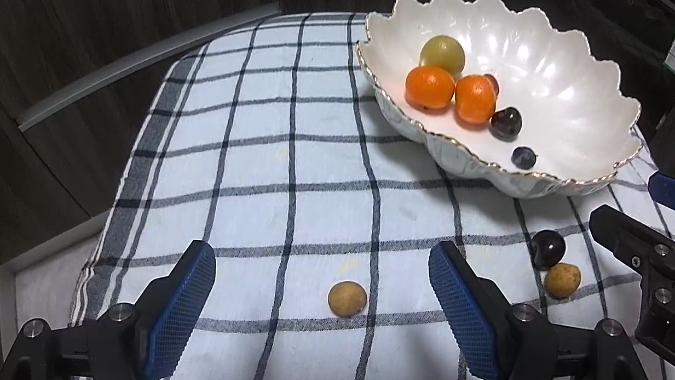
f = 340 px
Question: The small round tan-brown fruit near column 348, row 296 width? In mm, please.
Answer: 23

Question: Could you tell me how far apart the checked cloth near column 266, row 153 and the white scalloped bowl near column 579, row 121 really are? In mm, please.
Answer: 319

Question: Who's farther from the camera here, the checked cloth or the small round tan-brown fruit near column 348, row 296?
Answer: checked cloth

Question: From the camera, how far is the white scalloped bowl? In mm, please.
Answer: 277

